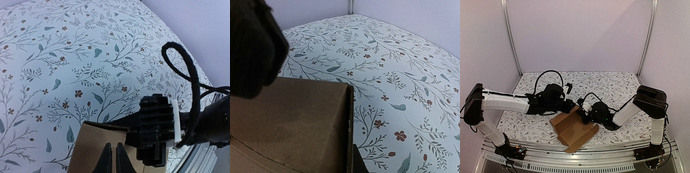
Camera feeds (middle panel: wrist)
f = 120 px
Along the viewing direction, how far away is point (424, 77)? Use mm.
Roughly 234 mm.
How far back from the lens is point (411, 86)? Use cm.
21 cm.
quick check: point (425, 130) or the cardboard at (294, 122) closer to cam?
That's the cardboard at (294, 122).
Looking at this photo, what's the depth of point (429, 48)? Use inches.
Point (429, 48) sits about 14 in away.
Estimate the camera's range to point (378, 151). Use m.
Point (378, 151) sits about 0.13 m away.
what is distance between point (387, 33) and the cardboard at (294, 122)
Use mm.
About 456 mm, straight-line.
